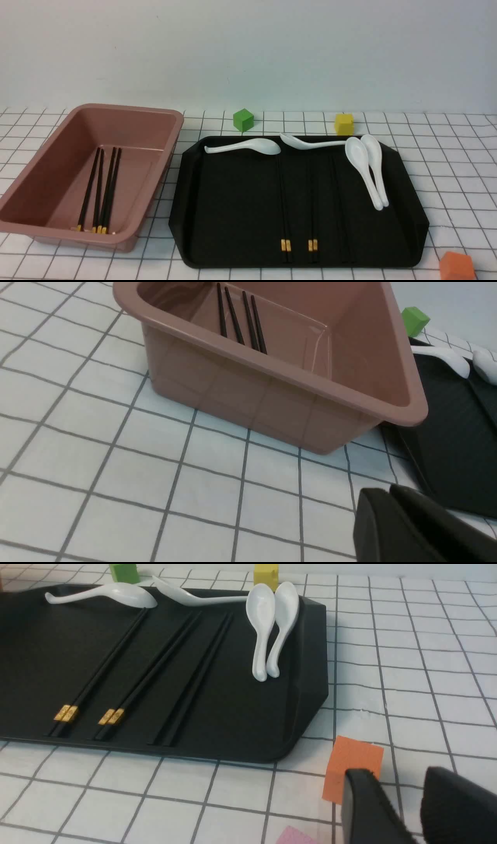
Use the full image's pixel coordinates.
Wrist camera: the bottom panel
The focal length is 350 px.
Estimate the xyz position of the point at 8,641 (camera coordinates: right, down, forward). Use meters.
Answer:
(-0.341, -0.095, 0.486)

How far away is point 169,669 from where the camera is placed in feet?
1.35

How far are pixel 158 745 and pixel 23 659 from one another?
10.10 inches

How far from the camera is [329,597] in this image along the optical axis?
54.7 cm

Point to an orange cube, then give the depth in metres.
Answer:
[351,762], 0.261 metres

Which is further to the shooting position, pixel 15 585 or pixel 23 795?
pixel 15 585

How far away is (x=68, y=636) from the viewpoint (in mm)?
483

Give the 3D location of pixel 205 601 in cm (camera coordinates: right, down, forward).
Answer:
(-7.1, -15.5, 50.2)

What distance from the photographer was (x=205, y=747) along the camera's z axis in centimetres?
32.3

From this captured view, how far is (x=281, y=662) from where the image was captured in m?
0.41

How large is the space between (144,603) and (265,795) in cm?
36.1

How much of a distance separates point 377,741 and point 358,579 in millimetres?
360

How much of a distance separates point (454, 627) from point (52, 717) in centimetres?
49.7

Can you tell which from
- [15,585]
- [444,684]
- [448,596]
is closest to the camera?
[444,684]

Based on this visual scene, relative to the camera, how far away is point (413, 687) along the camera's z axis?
0.38 metres

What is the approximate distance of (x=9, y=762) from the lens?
1.104 ft

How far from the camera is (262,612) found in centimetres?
44.4

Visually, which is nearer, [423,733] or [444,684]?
[423,733]
